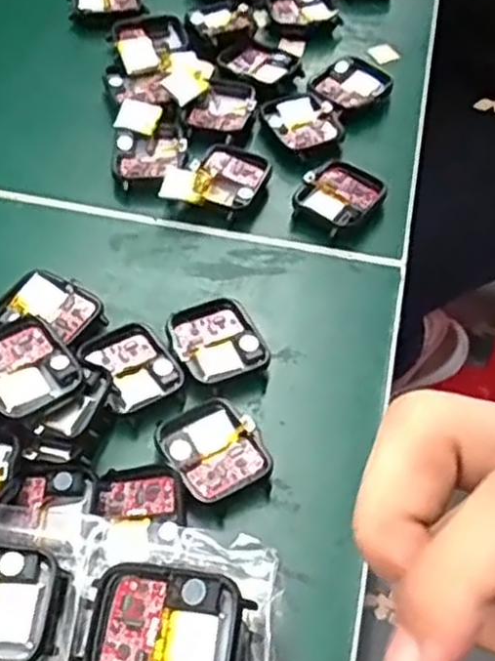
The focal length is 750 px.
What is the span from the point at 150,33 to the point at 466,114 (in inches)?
15.05

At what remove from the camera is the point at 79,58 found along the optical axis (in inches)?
18.89

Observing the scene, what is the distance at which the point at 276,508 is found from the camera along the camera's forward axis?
0.970 ft

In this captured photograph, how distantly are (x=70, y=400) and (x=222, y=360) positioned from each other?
0.07m

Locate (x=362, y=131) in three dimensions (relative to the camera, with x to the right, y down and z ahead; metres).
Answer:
(0.062, -0.106, 0.437)

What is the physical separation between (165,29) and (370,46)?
12.7cm

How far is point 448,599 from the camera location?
0.13 meters

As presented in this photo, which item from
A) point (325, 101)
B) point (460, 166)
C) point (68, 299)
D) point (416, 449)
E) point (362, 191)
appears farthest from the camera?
point (460, 166)

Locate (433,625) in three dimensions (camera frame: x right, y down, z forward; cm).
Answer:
(3.3, 5.3, 12.9)

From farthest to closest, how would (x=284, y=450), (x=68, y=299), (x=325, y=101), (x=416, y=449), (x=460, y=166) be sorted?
(x=460, y=166), (x=325, y=101), (x=68, y=299), (x=284, y=450), (x=416, y=449)

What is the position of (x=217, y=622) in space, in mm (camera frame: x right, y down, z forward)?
(-8, 82, 202)

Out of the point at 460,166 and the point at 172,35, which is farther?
the point at 460,166

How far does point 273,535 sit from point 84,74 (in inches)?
12.29

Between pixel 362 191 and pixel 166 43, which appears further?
pixel 166 43

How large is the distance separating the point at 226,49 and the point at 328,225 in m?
0.15

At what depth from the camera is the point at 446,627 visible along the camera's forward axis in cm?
12.8

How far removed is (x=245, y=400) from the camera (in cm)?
32.5

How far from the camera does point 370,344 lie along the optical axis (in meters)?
0.35

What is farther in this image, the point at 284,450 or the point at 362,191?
the point at 362,191

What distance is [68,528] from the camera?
27.0cm

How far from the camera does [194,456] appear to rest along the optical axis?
0.30 meters

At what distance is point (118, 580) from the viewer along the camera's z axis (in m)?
0.21
